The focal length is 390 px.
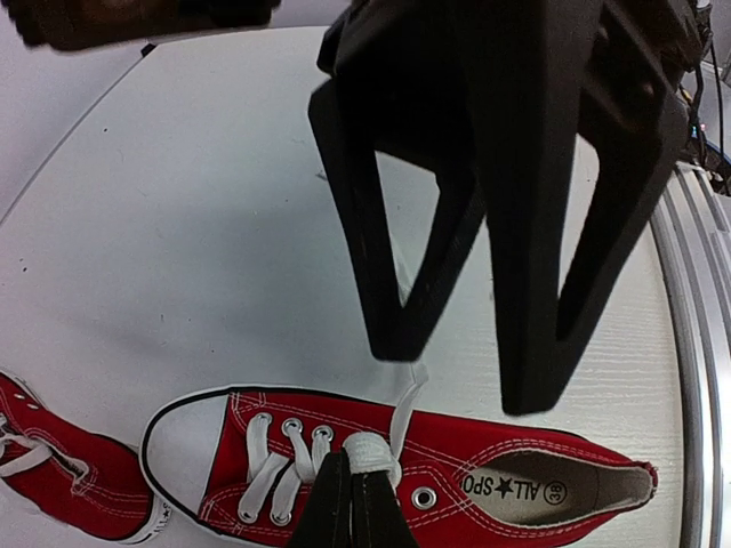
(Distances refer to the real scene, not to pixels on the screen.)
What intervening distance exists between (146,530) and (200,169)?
11.99 inches

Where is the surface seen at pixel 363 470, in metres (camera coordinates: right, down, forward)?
(0.002, 0.046, 0.080)

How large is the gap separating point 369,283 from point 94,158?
0.457 m

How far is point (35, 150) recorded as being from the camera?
16.44 inches

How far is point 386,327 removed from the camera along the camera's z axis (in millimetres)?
96

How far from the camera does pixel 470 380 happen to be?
0.219 meters

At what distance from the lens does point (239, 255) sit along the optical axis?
0.284m

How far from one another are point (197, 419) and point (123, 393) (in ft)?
0.321

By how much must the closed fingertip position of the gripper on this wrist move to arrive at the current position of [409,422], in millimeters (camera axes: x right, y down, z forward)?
(23, 17, 68)

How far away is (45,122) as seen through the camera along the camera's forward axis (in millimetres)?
422

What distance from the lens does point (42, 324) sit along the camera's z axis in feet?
0.866

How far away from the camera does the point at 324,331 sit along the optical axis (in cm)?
24.4

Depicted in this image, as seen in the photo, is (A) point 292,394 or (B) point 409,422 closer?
(B) point 409,422

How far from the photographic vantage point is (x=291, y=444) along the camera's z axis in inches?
6.44

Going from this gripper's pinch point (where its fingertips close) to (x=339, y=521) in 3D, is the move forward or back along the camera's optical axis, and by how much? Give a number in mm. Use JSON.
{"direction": "back", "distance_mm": 30}

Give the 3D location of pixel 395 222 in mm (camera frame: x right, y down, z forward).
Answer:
(30, -34, 289)

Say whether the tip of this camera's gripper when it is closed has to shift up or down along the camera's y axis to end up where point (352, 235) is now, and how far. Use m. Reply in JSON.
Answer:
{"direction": "up", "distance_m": 0.060}

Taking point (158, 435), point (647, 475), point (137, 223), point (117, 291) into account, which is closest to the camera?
point (647, 475)

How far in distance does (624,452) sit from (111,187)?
0.496 metres

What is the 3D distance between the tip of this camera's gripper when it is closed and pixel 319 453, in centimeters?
7.1

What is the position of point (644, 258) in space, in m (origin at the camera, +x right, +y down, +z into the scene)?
(0.230, -0.007, 0.251)

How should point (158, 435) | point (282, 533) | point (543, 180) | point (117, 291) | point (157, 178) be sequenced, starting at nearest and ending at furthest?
point (543, 180), point (282, 533), point (158, 435), point (117, 291), point (157, 178)

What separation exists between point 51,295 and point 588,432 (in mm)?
434

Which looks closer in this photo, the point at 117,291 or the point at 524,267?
the point at 524,267

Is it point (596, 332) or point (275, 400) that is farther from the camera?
point (596, 332)

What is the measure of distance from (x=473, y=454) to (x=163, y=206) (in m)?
0.317

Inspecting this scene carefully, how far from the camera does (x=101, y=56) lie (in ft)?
1.625
